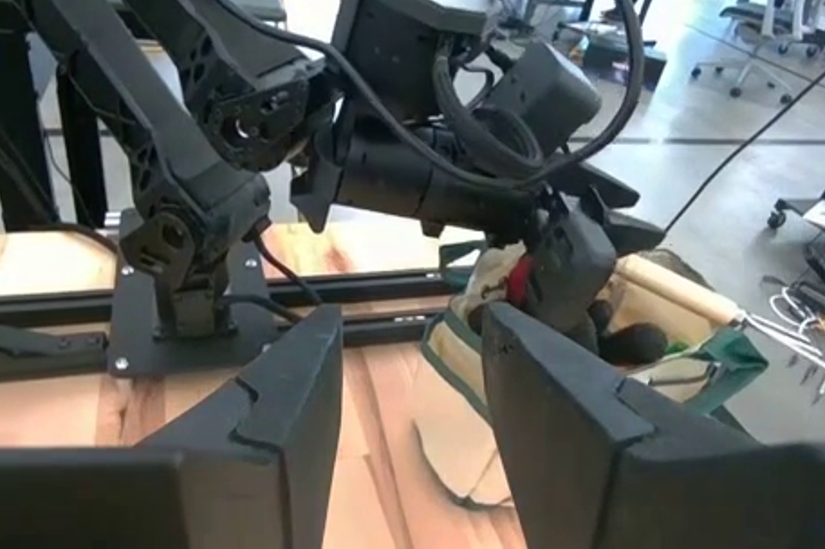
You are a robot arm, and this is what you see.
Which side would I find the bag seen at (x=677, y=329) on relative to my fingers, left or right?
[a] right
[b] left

a

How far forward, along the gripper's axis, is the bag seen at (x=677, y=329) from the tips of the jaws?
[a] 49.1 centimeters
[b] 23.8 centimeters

b

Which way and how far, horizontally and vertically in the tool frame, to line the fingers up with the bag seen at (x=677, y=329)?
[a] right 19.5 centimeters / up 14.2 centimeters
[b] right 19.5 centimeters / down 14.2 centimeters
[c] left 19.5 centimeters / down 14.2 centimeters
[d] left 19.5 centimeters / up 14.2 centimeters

b

